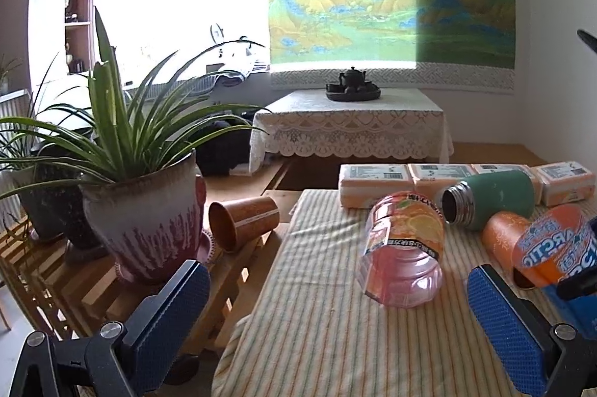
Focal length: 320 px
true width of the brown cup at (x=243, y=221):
5.9 centimeters
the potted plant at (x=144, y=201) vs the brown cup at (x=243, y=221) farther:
the brown cup
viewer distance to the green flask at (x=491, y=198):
36.2 centimeters
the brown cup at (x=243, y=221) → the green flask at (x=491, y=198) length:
31.8 centimeters
